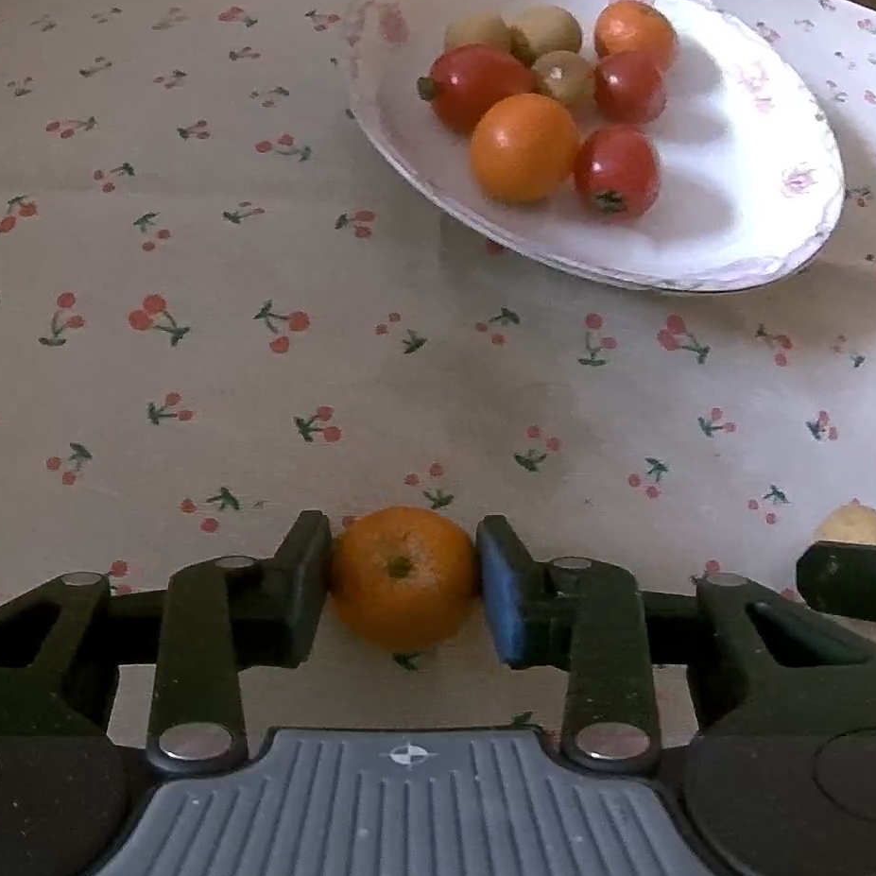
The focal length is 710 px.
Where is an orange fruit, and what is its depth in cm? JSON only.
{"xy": [402, 568], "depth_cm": 14.0}
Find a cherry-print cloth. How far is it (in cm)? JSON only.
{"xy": [103, 291], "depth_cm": 19.9}
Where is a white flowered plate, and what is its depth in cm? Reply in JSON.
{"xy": [753, 184], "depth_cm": 23.6}
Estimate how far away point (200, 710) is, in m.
0.065
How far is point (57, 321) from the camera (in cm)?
19.3
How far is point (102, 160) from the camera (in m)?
0.222
